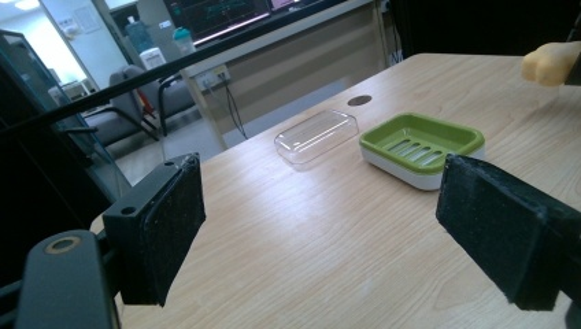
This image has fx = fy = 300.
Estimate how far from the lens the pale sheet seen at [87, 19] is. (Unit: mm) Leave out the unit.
3250
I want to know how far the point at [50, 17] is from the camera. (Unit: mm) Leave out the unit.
3144
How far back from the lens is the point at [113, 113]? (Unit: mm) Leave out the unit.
2957
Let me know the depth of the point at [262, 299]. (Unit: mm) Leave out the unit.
281
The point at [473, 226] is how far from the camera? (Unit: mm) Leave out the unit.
85
